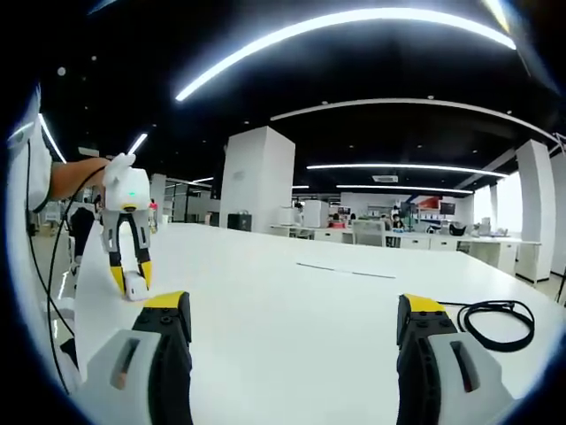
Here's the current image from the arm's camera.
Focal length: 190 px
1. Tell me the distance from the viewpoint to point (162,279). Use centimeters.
~30.1 centimeters
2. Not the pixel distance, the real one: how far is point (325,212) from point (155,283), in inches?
~105.8 inches
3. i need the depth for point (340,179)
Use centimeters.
~516.6 centimeters
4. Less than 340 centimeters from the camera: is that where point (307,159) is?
no
